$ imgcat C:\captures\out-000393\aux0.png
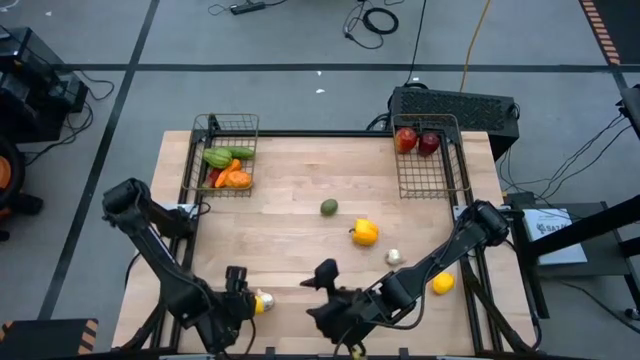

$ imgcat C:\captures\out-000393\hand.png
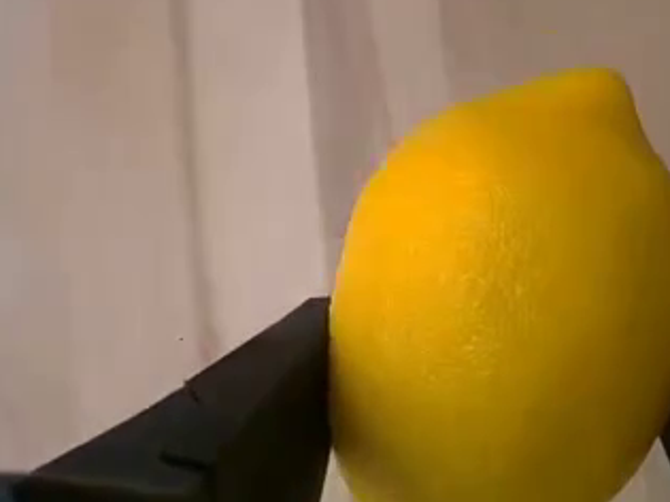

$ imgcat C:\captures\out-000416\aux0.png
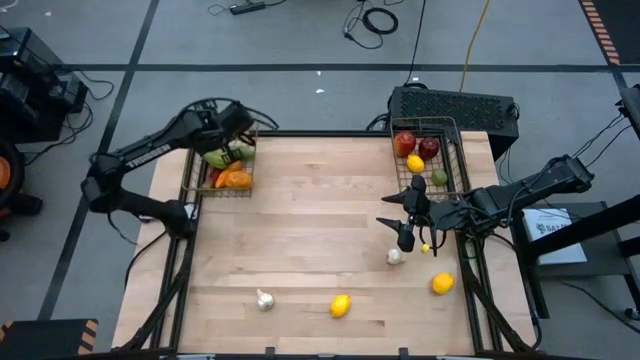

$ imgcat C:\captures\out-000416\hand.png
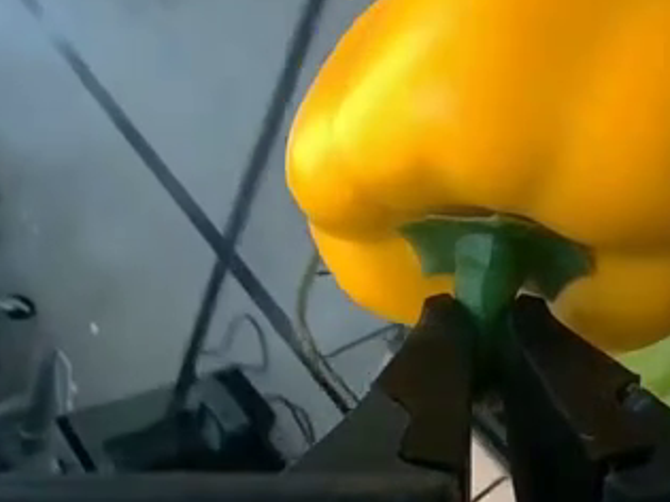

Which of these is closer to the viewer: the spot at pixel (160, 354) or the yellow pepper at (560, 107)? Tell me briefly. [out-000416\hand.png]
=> The yellow pepper at (560, 107) is nearer.
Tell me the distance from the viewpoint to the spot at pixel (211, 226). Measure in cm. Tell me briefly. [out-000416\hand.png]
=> Depth: 218.1cm.
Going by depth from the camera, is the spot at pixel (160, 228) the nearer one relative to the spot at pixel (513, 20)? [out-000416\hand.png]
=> No.
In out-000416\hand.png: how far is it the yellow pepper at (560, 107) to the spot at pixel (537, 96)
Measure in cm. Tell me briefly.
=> Straight line: 0.3cm.
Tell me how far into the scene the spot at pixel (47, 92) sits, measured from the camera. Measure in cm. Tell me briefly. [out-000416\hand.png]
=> Approximately 294.3cm.
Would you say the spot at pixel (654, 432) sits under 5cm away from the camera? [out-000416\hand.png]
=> No.
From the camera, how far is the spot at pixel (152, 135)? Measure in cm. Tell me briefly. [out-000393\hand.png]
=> 24.8cm from the camera.
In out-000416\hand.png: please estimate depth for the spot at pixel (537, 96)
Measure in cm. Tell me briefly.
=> 7.8cm or so.
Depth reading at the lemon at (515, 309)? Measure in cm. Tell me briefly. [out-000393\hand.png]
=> Roughly 7.6cm.
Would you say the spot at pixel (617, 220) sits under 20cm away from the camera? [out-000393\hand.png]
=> Yes.
